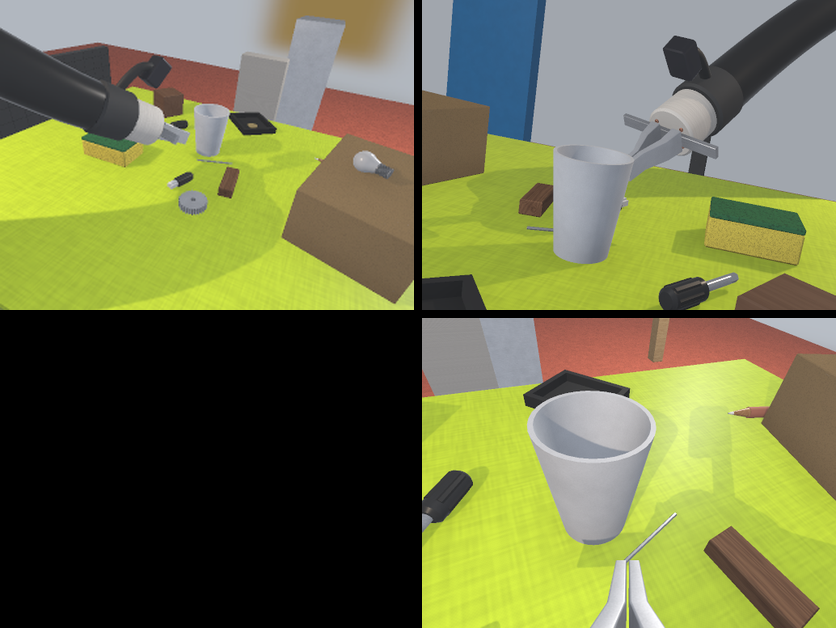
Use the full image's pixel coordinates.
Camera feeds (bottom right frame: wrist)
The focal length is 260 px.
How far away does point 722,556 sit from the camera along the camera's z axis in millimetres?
181

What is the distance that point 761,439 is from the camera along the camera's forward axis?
0.316 m

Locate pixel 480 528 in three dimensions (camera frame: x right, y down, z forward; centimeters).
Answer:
(-11.3, 4.2, 19.7)

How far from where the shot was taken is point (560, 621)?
0.157 metres

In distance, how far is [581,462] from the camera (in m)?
0.122

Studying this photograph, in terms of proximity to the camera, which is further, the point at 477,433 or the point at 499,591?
the point at 477,433

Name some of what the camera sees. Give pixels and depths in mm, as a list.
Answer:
- block [760,581]: 167 mm
- cup [593,482]: 134 mm
- screwdriver [445,497]: 192 mm

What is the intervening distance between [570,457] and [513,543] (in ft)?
0.346

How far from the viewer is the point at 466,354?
4.253ft

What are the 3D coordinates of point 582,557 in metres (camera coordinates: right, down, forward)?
(-0.034, 0.061, 0.187)

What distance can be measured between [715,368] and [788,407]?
0.207m

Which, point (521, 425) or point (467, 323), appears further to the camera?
point (467, 323)

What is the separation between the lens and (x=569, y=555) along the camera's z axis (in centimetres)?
18.7

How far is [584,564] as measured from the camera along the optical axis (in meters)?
0.184

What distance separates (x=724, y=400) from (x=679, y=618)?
0.316m

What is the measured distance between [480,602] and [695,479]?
198 millimetres

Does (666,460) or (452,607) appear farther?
(666,460)

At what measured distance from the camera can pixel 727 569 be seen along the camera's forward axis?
182 mm
